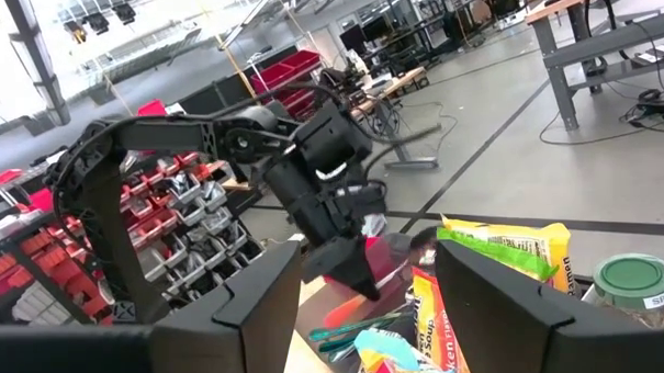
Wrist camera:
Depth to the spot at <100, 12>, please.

Around 4.03 metres

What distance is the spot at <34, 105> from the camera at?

Around 4.20 metres

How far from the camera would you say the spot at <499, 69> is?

Around 4.56 metres

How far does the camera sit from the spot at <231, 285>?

Around 0.07 metres

